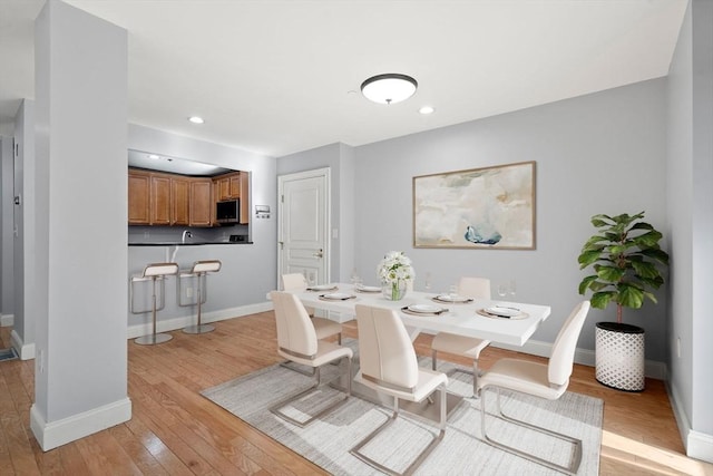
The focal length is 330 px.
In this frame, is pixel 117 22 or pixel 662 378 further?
pixel 662 378

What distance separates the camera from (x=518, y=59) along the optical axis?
252 centimetres

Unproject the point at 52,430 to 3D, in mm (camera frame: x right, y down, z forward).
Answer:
(-1748, 1110, 1902)

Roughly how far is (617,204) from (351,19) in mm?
2805

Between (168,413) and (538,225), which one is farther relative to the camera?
(538,225)

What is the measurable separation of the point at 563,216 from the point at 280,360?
10.4 feet

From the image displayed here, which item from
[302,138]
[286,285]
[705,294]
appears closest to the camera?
[705,294]

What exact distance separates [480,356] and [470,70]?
107 inches

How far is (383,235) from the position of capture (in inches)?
184

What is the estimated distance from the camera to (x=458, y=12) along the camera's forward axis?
6.53 feet

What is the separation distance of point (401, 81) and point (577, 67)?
4.72 feet

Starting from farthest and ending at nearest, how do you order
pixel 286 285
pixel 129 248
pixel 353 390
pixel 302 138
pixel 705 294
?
pixel 302 138, pixel 129 248, pixel 286 285, pixel 353 390, pixel 705 294

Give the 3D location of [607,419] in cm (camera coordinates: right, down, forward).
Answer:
(170, 123, 224)

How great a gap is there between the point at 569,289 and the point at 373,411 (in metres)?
2.30

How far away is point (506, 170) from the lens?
11.9ft

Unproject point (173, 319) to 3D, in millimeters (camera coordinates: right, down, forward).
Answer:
(-2407, 1068, 4340)

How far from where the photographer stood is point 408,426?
7.09ft

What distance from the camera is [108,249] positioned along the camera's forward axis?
210 cm

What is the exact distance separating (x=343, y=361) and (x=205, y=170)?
3479mm

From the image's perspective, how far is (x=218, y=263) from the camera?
4391mm

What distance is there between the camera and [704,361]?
1823 mm

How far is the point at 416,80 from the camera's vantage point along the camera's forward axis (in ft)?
9.27

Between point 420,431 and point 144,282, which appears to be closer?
point 420,431
